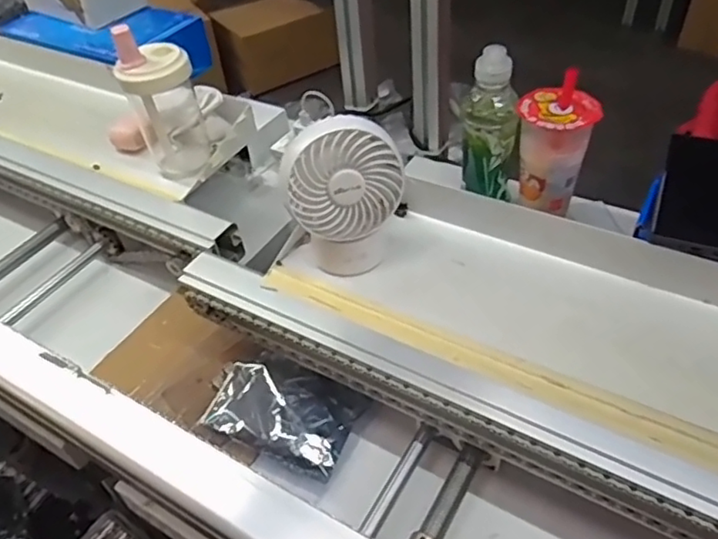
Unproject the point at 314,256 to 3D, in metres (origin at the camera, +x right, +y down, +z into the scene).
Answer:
(-0.046, -0.014, 0.632)

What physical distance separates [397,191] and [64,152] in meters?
0.505

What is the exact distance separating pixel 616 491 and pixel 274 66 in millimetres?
1908

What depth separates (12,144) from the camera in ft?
2.768

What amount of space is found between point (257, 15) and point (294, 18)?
208mm

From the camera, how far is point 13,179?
819 millimetres

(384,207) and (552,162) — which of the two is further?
(552,162)

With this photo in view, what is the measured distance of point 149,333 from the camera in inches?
28.46

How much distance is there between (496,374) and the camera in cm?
51.7

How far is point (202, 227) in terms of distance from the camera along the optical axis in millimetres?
681

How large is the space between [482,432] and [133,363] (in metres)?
0.405

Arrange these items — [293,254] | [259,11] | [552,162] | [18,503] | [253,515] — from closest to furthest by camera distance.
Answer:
[253,515], [293,254], [552,162], [18,503], [259,11]

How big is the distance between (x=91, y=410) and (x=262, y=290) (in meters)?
0.186

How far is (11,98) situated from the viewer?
911 mm

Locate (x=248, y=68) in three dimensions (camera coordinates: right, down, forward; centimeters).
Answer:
(-38.4, -70.0, 212.5)

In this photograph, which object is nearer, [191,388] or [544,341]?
[544,341]

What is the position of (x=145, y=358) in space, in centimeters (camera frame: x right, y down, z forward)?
(-24.3, 10.1, 69.8)

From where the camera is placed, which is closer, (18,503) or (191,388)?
(191,388)

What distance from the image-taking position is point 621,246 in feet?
1.825

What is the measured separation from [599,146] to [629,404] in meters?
1.535

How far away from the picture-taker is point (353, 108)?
955mm

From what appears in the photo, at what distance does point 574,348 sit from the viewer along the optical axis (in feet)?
1.816

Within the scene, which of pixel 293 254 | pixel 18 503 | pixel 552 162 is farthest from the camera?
pixel 18 503
